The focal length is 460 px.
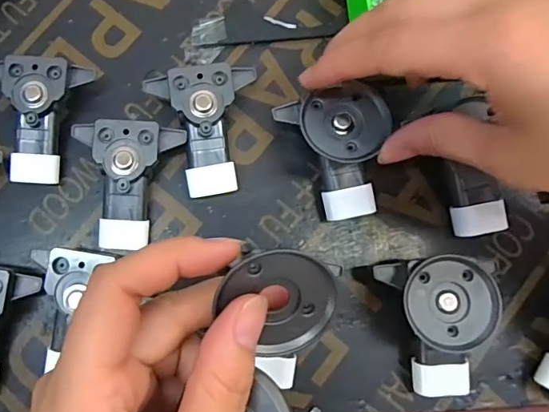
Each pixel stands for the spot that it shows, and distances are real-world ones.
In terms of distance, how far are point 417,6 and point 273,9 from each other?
4.17 inches

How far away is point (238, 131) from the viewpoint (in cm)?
25.6

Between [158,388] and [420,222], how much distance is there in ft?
0.537

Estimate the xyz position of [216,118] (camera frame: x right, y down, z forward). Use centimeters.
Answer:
(-3.1, -4.5, 23.2)

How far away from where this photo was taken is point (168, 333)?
15.5 cm

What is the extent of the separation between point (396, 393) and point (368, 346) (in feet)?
0.084

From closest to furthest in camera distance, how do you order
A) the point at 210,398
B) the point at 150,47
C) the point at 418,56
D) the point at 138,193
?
the point at 210,398
the point at 418,56
the point at 138,193
the point at 150,47

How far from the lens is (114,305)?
0.134 meters

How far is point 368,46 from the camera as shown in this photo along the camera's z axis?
0.191 metres

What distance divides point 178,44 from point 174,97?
1.88 inches

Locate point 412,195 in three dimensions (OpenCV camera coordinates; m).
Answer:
(0.070, -0.006, 0.267)

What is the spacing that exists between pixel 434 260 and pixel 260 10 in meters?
0.163

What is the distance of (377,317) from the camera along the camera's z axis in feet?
0.836

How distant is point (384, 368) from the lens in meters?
0.251

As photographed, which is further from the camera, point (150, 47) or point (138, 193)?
point (150, 47)

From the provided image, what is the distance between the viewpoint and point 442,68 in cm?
17.7

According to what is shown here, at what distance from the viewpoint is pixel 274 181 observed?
257 millimetres

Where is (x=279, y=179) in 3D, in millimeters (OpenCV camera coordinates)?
(0, -15, 258)

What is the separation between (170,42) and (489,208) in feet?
0.628

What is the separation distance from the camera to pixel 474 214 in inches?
10.22

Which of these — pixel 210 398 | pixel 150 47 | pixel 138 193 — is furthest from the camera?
pixel 150 47

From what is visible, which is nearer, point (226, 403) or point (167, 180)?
point (226, 403)
